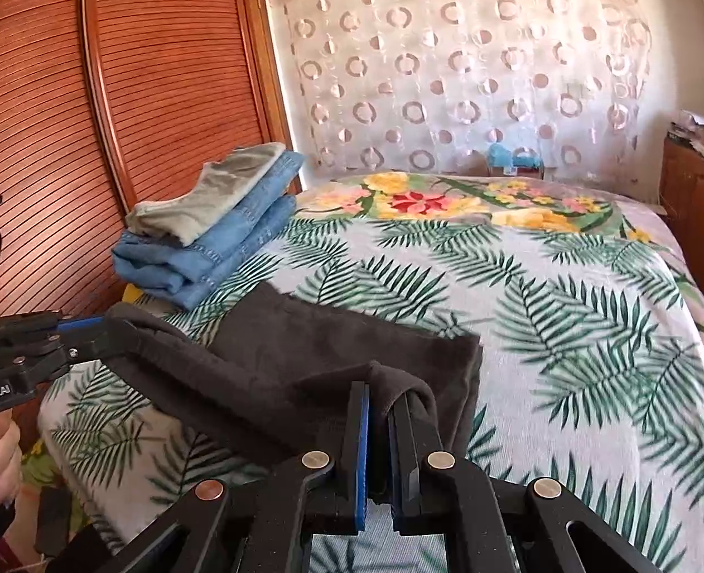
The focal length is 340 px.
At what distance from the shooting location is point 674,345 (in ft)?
0.662

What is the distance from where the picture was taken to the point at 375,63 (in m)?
1.786

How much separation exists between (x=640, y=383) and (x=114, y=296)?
1.060 metres

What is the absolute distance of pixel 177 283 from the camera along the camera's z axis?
38.9cm

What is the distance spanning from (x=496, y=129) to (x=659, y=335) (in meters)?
1.885

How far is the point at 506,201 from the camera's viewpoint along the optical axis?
3.844 feet

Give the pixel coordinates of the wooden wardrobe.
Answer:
(100, 120)

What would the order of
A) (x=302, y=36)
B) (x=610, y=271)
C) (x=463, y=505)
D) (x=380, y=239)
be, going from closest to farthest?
(x=463, y=505)
(x=610, y=271)
(x=380, y=239)
(x=302, y=36)

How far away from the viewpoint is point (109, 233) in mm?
767

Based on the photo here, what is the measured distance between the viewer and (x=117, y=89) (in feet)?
2.266

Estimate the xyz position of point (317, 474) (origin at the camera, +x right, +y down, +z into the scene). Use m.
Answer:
(-0.008, 0.041, 0.068)

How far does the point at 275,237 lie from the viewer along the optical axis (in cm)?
52.5

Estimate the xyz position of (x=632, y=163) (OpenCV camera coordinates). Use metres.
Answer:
(1.565, -0.737, 1.428)

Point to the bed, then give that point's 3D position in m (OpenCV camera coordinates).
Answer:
(574, 316), at (0.197, 0.024, 0.266)

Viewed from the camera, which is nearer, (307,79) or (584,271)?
(584,271)

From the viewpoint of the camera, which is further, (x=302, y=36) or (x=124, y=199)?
(x=302, y=36)

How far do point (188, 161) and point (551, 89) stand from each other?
1793mm

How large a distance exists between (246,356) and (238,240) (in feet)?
0.676

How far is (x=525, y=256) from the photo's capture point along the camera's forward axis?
35.7 cm
